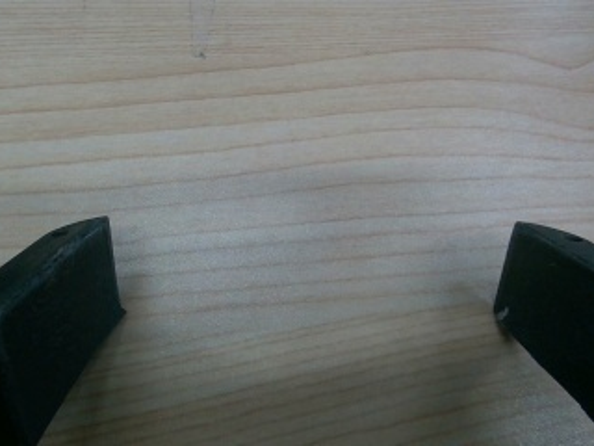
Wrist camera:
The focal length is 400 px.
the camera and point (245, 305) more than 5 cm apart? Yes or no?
yes
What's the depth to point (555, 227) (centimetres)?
11.3
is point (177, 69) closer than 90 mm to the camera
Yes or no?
no
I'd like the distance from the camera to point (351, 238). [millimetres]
107
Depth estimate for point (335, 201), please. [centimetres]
11.1
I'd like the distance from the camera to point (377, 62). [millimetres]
134
